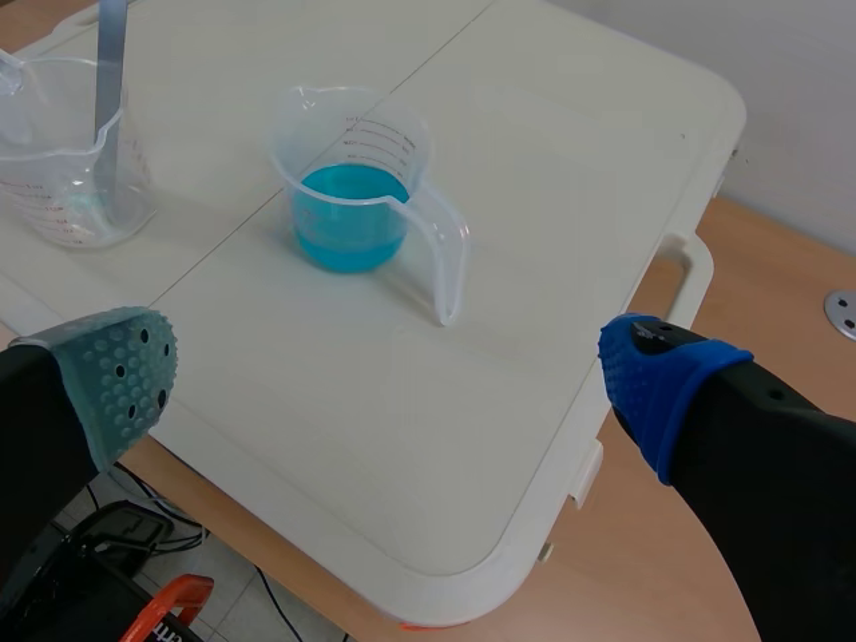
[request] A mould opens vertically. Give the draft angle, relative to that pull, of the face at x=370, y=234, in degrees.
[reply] About 4 degrees.
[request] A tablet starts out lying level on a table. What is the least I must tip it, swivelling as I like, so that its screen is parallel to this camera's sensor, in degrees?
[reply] About 29 degrees.
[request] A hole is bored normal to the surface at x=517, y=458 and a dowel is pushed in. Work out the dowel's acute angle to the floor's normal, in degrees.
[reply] About 0 degrees.
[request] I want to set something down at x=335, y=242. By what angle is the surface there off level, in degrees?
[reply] About 88 degrees.
